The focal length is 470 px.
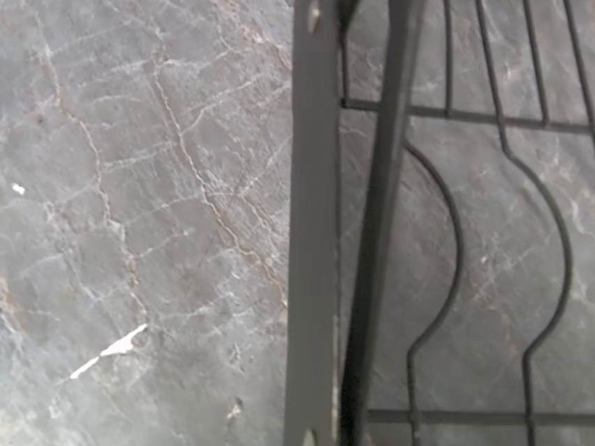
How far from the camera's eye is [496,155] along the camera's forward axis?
0.607 ft

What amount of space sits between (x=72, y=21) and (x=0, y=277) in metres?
0.093

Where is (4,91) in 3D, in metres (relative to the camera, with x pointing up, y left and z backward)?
(0.043, 0.103, -0.161)

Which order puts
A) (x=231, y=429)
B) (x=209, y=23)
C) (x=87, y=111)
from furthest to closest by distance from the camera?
(x=209, y=23) → (x=87, y=111) → (x=231, y=429)

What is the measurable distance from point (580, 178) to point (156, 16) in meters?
0.175

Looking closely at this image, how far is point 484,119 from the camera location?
0.620ft

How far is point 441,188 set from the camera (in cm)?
17.7

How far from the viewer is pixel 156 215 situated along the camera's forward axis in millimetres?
157

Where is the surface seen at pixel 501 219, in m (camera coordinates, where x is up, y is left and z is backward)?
(0.001, -0.075, -0.177)

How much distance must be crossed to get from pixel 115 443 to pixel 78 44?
0.432ft

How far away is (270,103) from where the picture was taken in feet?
0.583

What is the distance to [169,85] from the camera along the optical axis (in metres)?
0.173

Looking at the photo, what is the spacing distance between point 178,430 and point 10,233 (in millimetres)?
80

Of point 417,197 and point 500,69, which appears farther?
point 500,69

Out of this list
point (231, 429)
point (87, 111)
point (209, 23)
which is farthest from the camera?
point (209, 23)

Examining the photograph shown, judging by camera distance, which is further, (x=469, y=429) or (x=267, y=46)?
(x=267, y=46)

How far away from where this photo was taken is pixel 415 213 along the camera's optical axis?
0.567ft

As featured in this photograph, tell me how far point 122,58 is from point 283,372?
12.1 centimetres

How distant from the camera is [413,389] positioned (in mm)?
152

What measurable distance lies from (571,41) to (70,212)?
0.688 feet

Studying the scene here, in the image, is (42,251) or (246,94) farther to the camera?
(246,94)

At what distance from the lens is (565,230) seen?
0.180 meters

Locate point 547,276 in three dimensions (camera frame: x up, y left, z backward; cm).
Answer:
(-1.9, -9.0, -17.3)
